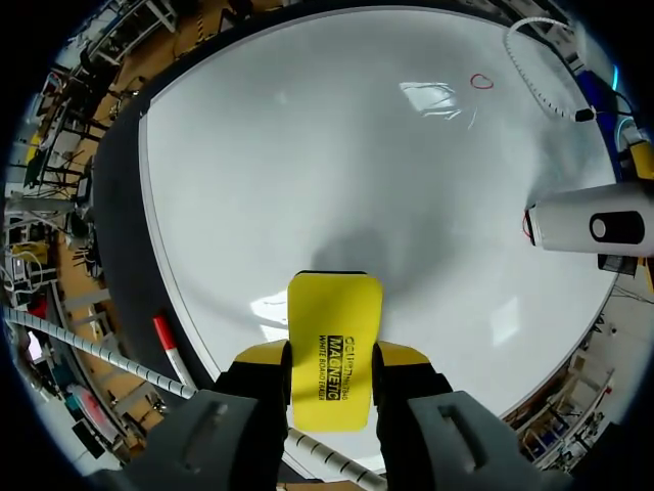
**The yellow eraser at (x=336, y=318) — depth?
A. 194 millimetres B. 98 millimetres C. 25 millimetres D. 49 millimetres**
B. 98 millimetres

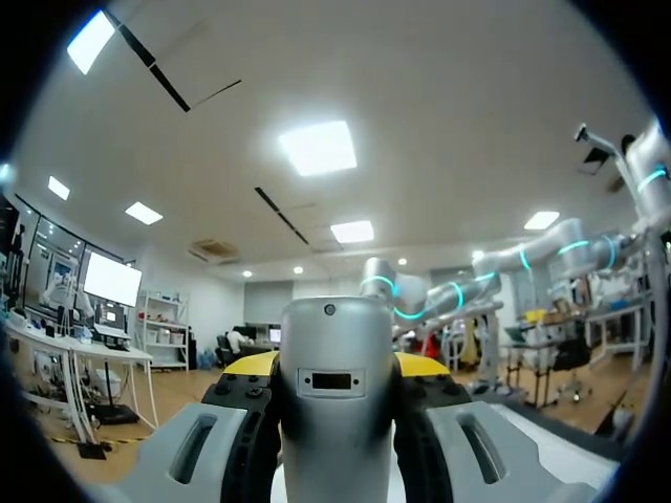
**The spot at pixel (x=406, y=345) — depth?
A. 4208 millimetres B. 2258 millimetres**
A. 4208 millimetres

